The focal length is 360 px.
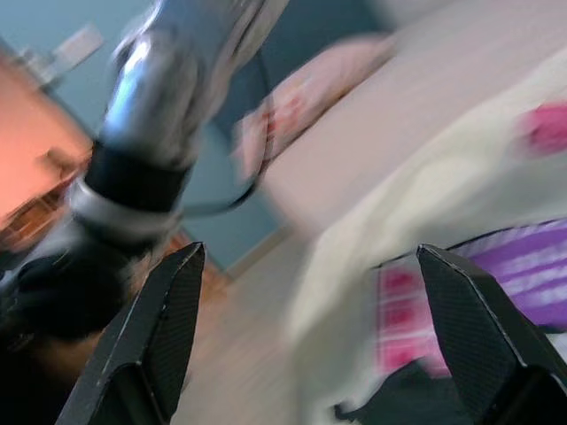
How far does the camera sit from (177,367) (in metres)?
0.079

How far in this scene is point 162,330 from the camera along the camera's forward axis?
0.241ft

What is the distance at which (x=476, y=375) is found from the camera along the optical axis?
77 mm

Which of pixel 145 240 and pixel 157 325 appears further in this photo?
pixel 145 240

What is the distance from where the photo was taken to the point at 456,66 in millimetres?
847

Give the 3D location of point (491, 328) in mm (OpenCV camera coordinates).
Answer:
(42, 24, 73)

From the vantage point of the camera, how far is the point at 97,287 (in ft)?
0.683

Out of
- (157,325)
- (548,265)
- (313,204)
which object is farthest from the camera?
(313,204)

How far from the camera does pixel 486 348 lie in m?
0.073

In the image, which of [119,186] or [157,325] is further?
[119,186]

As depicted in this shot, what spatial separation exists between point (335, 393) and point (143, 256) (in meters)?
0.153

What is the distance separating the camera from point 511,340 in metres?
0.068

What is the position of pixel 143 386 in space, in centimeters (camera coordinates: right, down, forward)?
(-2.6, 3.4, 6.8)

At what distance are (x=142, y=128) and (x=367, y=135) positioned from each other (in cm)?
73.1

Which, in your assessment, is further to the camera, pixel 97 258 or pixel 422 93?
pixel 422 93

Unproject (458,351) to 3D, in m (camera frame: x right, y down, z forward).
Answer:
(0.042, 0.034, 0.085)

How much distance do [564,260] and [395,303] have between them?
0.100 meters

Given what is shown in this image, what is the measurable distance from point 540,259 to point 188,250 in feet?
0.628

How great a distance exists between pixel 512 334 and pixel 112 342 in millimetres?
76

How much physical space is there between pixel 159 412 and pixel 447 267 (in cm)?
7.5

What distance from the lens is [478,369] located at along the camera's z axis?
0.076 m

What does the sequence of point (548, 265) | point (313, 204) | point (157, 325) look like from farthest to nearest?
point (313, 204) → point (548, 265) → point (157, 325)

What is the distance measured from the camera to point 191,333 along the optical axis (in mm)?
92
